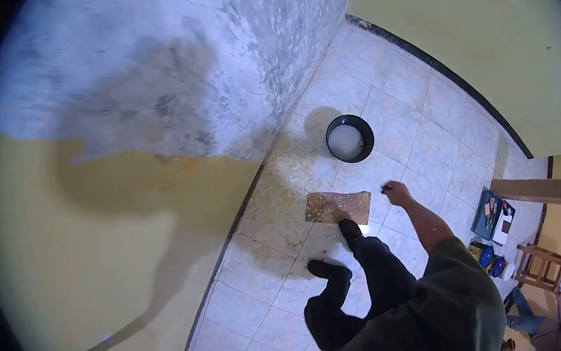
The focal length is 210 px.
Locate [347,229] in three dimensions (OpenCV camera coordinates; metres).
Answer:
(0.375, 0.305, 1.112)

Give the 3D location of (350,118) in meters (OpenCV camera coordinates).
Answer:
(0.336, -0.278, 0.937)

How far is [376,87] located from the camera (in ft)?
3.67

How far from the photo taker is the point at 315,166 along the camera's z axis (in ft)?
3.80

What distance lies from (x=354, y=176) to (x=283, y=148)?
43.6 centimetres

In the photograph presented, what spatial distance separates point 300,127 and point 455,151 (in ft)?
3.58

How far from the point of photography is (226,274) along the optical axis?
120.0 centimetres

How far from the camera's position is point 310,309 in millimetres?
704

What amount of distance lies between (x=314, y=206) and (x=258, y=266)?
49.7 cm

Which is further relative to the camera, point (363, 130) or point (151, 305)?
point (363, 130)

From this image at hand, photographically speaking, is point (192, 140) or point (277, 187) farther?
point (277, 187)

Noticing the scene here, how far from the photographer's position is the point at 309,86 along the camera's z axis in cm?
117.0

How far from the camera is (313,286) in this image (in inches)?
44.79

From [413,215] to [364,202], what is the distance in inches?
26.25

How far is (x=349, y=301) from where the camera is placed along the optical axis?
3.613ft

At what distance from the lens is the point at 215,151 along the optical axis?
52.1 centimetres

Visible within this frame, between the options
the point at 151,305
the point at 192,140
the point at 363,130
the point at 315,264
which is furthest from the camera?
the point at 315,264

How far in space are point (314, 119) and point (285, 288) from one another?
3.410ft

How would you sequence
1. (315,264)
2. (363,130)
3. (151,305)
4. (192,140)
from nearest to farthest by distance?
1. (192,140)
2. (151,305)
3. (363,130)
4. (315,264)

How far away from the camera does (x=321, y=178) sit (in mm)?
1151

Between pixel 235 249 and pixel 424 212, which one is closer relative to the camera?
pixel 424 212

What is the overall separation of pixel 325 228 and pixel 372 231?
0.29m

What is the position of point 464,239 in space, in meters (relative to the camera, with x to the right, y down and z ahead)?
(1.304, 0.461, 0.992)
